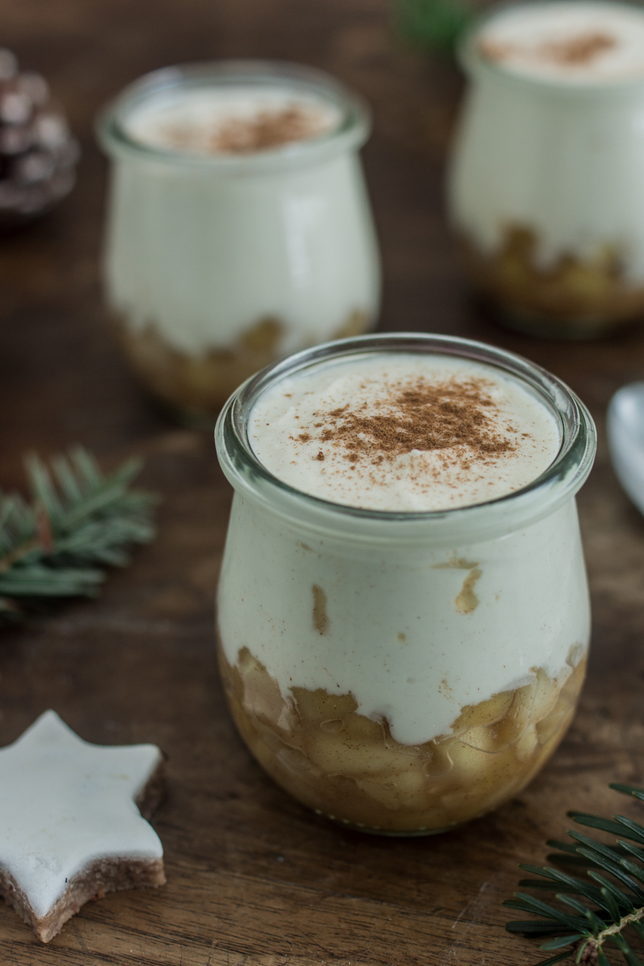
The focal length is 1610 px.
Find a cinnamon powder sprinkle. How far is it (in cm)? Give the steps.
Location: (417, 423)
Edges: (291, 436), (509, 427)
Apparent size = √((509 - 291)² + (436 - 427)²) = 218 px
Real size ≈ 4.2 cm
Distance from the camera = focal length × real size / apparent size = 1610 × 4.2 / 218 = 31.0 cm
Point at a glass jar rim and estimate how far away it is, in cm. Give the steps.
Location: (412, 521)
Edges: (218, 448), (592, 454)
Apparent size = √((592 - 218)² + (454 - 448)²) = 374 px
Real size ≈ 6.9 cm
Distance from the camera = focal length × real size / apparent size = 1610 × 6.9 / 374 = 29.7 cm
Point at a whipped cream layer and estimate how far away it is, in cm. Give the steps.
Location: (405, 431)
Edges: (248, 429), (558, 435)
Apparent size = √((558 - 248)² + (435 - 429)²) = 310 px
Real size ≈ 6.0 cm
Distance from the camera = focal length × real size / apparent size = 1610 × 6.0 / 310 = 31.2 cm
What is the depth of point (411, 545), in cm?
28.3
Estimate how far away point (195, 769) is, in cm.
34.3
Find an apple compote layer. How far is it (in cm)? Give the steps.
Location: (390, 768)
Edges: (248, 745), (552, 750)
Apparent size = √((552 - 248)² + (750 - 745)²) = 304 px
Real size ≈ 5.8 cm
Distance from the camera = focal length × real size / apparent size = 1610 × 5.8 / 304 = 30.7 cm
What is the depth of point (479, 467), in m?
0.299
